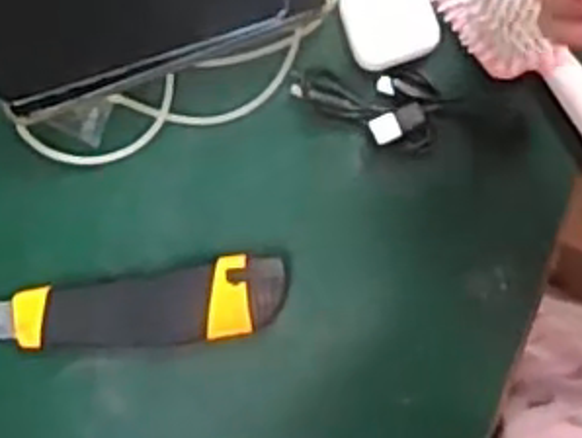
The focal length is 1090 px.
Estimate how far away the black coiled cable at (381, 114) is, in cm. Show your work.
Edges: (299, 72), (427, 147)
Real span ≈ 7.3 cm
Span in the image = √((427 − 299)² + (147 − 72)²) = 148 px
Depth = focal length × real span / span in the image = 1090 × 7.3 / 148 = 53.8 cm
